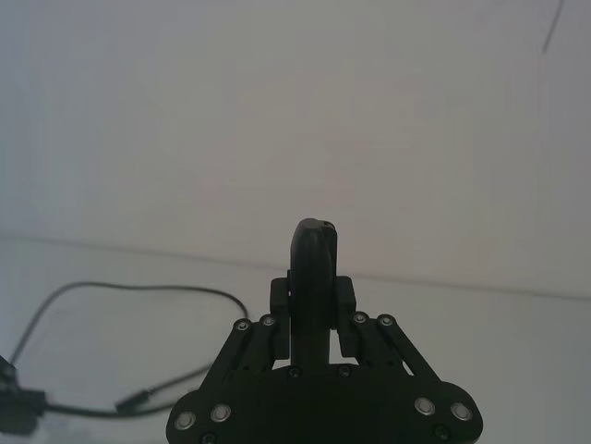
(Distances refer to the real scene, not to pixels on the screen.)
distance the spot at pixel (173, 193) to the spot at pixel (504, 250):
17.8 inches.
the spot at pixel (173, 193) depth (from camera):
21.2 inches.
camera-to-spot at pixel (417, 291) distance:
17.7 inches.
the spot at pixel (117, 321) distance from the spot at pixel (57, 395):
4.1 inches.
estimated depth of the spot at pixel (191, 339):
15.8 inches.
